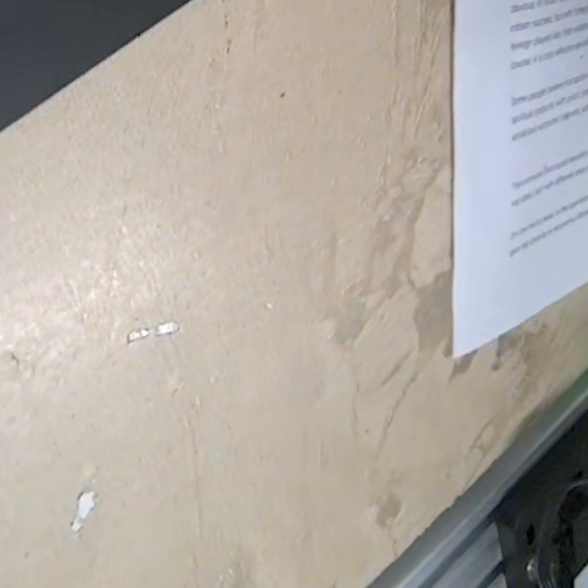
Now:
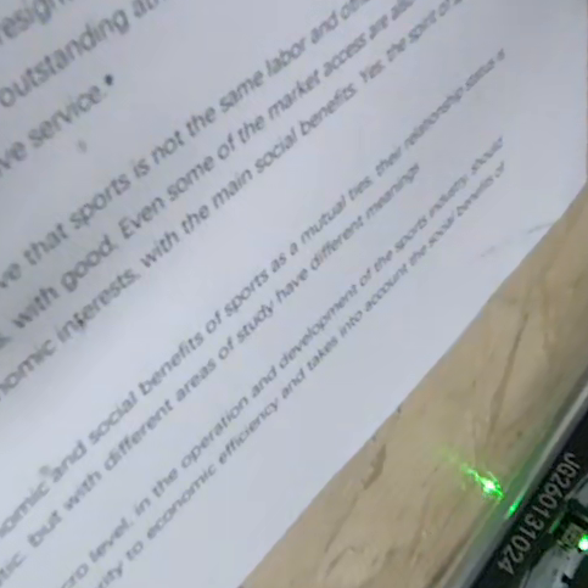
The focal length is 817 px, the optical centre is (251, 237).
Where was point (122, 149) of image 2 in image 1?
[496, 6]
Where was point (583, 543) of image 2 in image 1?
out of view
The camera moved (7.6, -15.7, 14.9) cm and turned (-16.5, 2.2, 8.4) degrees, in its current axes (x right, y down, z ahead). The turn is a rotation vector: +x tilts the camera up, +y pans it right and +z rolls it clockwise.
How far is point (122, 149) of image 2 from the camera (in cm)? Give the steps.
Same point in image 1: (496, 6)
Lens distortion: small, but non-square pixels can throw off triangulation
Estimated depth ~ 11.0 cm
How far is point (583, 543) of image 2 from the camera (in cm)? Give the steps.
Same point in image 1: out of view, so can't triangulate
Estimated depth ~ 25.3 cm
